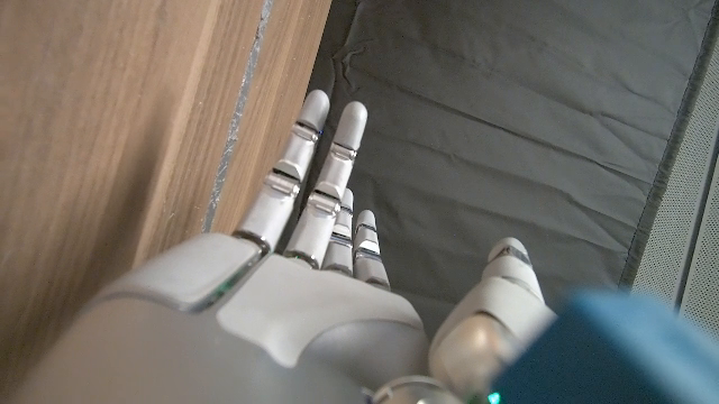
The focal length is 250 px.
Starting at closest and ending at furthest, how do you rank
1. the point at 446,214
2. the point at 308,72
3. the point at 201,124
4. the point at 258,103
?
the point at 201,124 < the point at 258,103 < the point at 308,72 < the point at 446,214

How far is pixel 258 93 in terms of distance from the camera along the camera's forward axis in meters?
0.294

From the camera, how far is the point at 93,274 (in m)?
0.143

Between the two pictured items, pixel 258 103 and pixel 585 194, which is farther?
pixel 585 194

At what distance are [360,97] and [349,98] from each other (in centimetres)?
2.1

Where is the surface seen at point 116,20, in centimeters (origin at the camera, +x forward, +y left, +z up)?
(11.7, 11.5, 8.2)

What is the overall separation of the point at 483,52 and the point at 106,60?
60.7 centimetres

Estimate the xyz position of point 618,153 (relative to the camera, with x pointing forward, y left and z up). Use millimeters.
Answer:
(554, -563, 118)

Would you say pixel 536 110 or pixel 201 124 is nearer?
pixel 201 124

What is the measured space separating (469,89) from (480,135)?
9.3cm

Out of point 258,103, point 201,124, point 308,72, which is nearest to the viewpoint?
point 201,124

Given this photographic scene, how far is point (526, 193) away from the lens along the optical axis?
1.781 feet

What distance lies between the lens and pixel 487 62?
530mm

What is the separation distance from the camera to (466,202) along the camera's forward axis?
1.750 ft

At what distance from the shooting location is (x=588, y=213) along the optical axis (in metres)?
0.555

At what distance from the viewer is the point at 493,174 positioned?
53.7 centimetres

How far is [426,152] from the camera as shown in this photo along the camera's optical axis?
0.526 metres

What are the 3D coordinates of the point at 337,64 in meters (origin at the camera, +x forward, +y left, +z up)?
(0.513, 0.053, 0.277)

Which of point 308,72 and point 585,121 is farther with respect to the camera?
point 585,121

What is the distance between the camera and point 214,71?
0.649 ft

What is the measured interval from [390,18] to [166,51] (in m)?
0.494

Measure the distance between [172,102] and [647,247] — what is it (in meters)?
0.873

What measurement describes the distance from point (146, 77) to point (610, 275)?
2.711 feet
